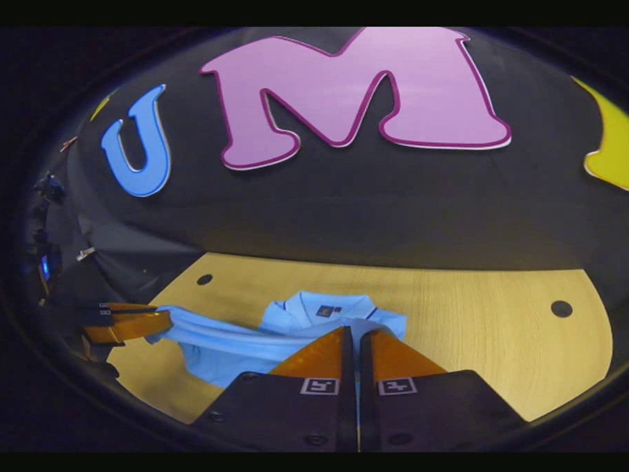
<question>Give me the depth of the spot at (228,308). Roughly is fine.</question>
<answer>48 cm</answer>
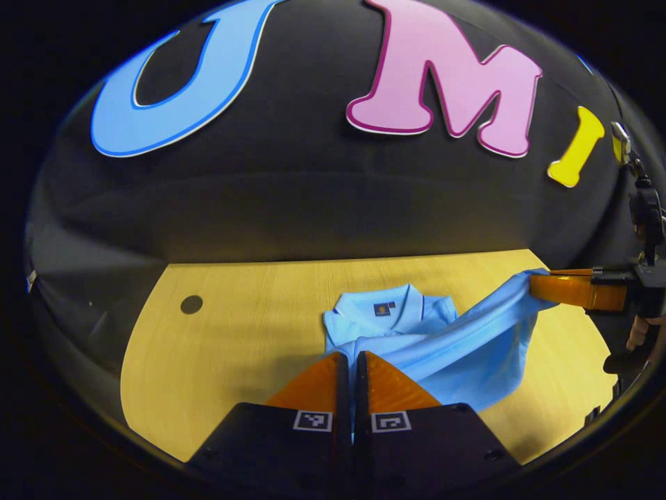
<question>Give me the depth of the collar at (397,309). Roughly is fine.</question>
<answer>39 cm</answer>
